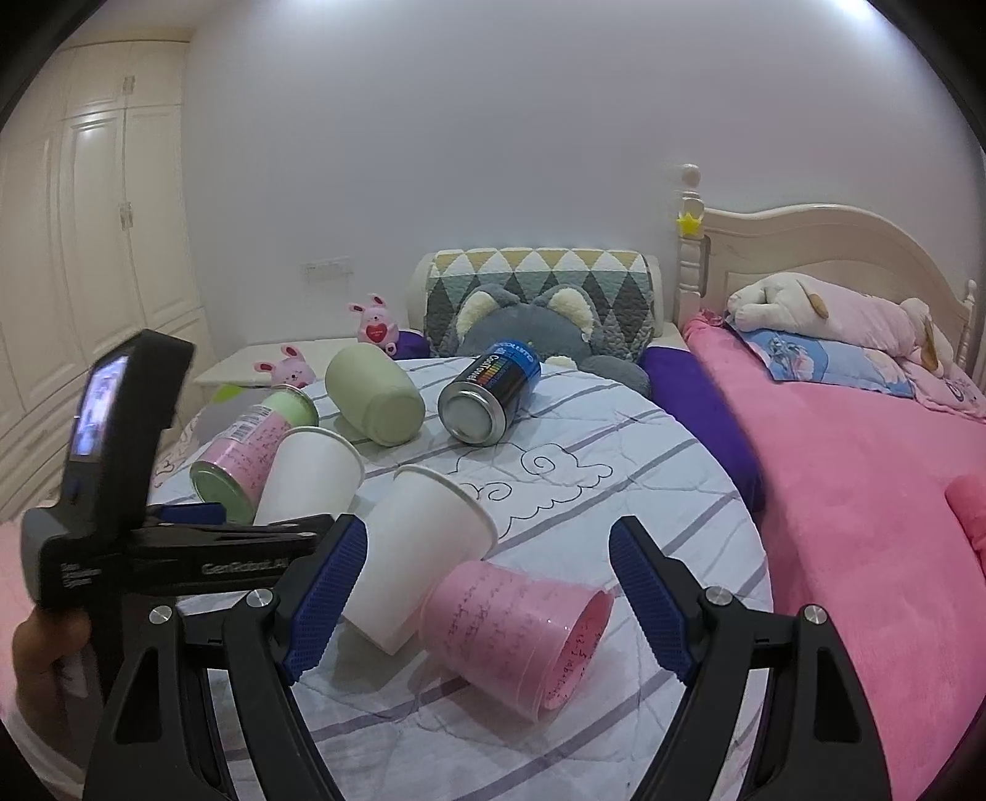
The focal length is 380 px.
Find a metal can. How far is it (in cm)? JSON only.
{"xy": [480, 404], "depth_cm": 30.9}
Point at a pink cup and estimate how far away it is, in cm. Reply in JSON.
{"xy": [522, 638], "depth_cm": 12.6}
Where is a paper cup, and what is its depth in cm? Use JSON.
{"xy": [426, 527], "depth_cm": 17.9}
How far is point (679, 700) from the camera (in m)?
0.13
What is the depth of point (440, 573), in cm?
17.2
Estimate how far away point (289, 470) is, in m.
0.23
